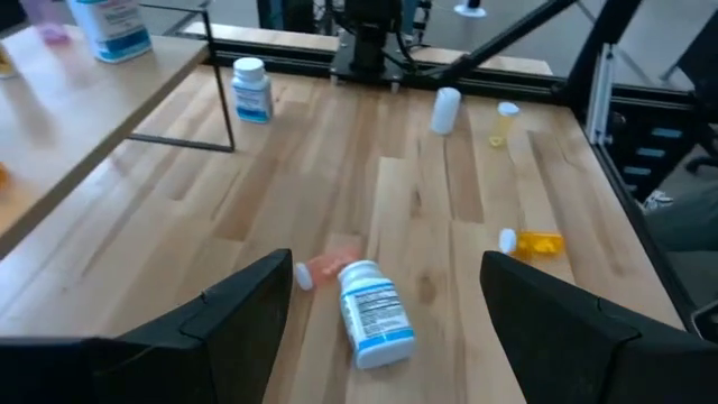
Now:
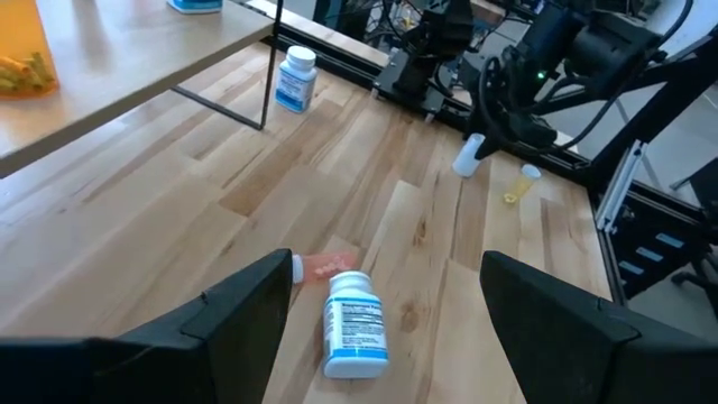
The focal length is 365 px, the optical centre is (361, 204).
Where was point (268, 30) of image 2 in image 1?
[205, 52]
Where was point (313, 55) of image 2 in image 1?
[260, 62]
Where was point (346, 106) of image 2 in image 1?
[310, 101]
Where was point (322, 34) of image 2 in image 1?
[266, 37]
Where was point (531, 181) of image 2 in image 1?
[511, 117]
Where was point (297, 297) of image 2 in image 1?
[313, 303]
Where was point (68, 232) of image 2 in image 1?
[77, 308]
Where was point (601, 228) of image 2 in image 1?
[595, 142]
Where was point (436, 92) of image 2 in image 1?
[393, 60]
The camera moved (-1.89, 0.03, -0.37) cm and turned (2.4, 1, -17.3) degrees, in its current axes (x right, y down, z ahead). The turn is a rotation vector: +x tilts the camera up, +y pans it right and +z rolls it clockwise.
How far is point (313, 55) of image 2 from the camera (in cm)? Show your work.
In image 1: (260, 62)
Lens distortion: small
With the camera's turn undone = (260, 62) rotated by (-2.4, -1, 17.3) degrees = (299, 55)
Parallax in x = 299 − 313 = -14 px
Pixels from centre = 299 − 361 = -62 px
Depth = (focal length × move right − pixels from centre × move ahead) ÷ parallax = (365 × (-1.89) − (-62) × (-0.37)) ÷ (-14) = (-689.85 − 22.94) ÷ (-14) = -712.79 ÷ (-14) = 50.9 cm
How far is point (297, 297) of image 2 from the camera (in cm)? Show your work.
In image 1: (313, 303)
Lens distortion: small
With the camera's turn undone = (313, 303) rotated by (-2.4, -1, 17.3) degrees = (276, 300)
Parallax in x = 276 − 297 = -21 px
Pixels from centre = 276 − 361 = -85 px
Depth = (focal length × move right − pixels from centre × move ahead) ÷ parallax = (365 × (-1.89) − (-85) × (-0.37)) ÷ (-21) = (-689.85 − 31.45) ÷ (-21) = -721.3 ÷ (-21) = 34.3 cm
